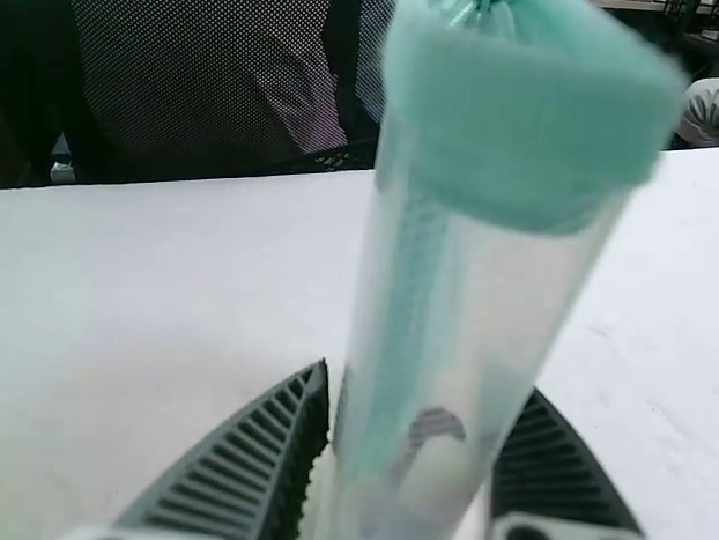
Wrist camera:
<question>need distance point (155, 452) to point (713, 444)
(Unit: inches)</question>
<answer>10.5</answer>
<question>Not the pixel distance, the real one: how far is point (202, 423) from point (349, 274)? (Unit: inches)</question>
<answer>5.1</answer>
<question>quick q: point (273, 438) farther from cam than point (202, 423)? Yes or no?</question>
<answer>no</answer>
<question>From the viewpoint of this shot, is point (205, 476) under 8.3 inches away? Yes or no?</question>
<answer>yes</answer>
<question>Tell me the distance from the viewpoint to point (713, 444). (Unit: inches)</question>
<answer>10.1</answer>
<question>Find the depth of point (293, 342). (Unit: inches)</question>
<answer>11.0</answer>
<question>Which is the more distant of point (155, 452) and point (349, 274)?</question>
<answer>point (349, 274)</answer>
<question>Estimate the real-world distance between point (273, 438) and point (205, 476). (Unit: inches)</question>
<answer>0.6</answer>
